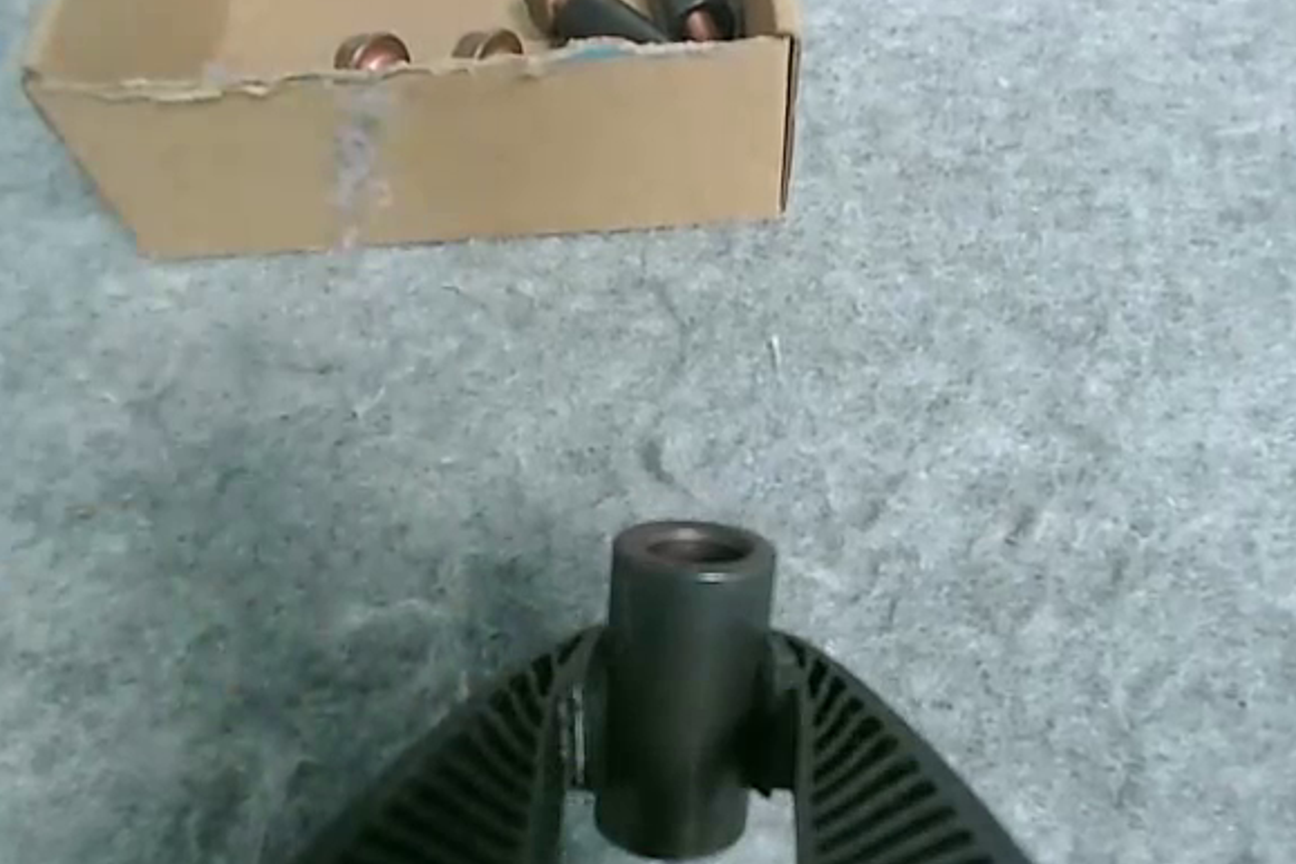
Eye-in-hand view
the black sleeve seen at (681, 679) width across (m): 0.021
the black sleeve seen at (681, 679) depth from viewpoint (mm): 110
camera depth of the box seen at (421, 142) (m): 0.211
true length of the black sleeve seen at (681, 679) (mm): 39
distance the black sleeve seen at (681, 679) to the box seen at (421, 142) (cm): 14.8
